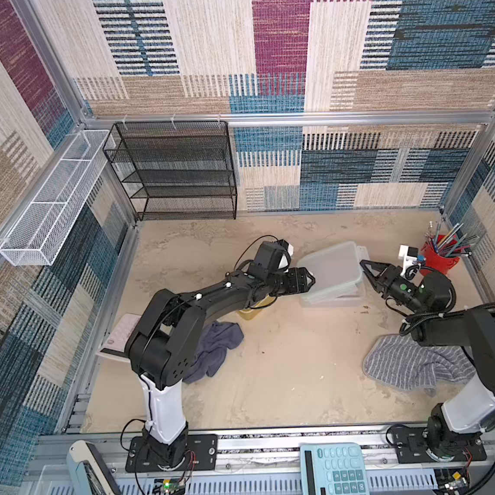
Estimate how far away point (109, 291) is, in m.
1.088
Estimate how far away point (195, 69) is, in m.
0.856
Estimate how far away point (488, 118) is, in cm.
96.4
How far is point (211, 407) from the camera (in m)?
0.817
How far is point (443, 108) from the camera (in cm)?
96.1
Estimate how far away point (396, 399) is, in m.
0.823
